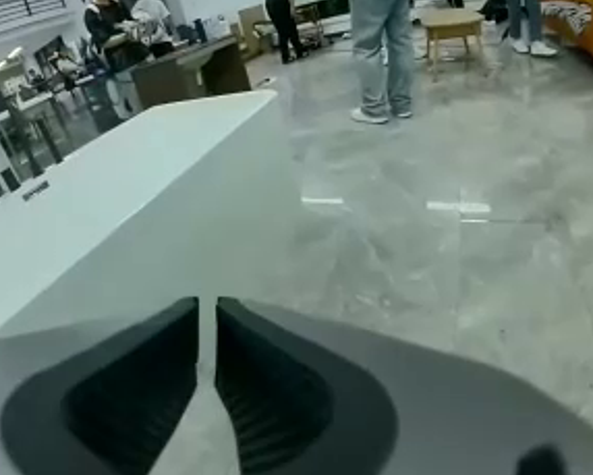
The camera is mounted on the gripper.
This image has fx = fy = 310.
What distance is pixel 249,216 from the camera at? 0.98 metres.
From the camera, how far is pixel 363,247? 1.23 metres.
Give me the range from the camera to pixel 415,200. 1.37 metres.
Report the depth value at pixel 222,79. 2.27 metres.
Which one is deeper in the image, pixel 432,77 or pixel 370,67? Pixel 432,77.
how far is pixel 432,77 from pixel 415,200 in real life 1.74 metres.
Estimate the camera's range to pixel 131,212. 0.58 metres.
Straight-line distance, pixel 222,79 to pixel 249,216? 1.81 metres.
